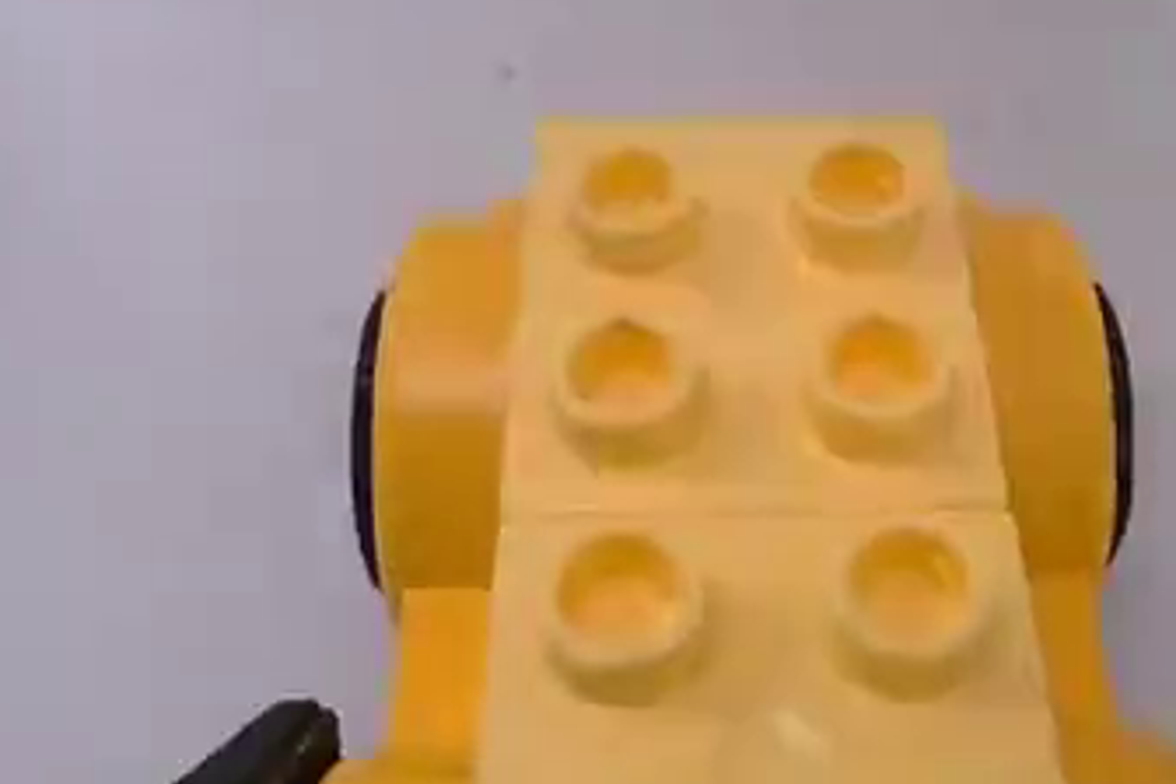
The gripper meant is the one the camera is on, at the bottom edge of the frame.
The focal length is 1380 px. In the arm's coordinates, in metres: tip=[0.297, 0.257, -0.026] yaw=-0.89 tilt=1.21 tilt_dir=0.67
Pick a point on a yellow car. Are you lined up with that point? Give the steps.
Yellow car: pixel (750, 502)
Spot straight below the gripper: (780, 774)
Gap right in the picture ~ -0.002 m
Gap up in the picture ~ 0.007 m
Picture right, in the arm's axes = (cos(yaw), sin(yaw)) = (cos(-0.89), sin(-0.89)) = (0.629, -0.777)
Picture up, in the arm's axes = (-sin(yaw), cos(yaw)) = (0.777, 0.629)
Move = gap right * picture right + gap up * picture up = -0.002 * (0.629, -0.777) + 0.007 * (0.777, 0.629) = (0.004, 0.006) m
New position = tip + move = (0.297, 0.257) + (0.004, 0.006) = (0.301, 0.263) m
Distance to move = sqrt(0.004**2 + 0.006**2) = 0.007 m
Lined up (within 0.02 m)? 0.007 < 0.02, so yes
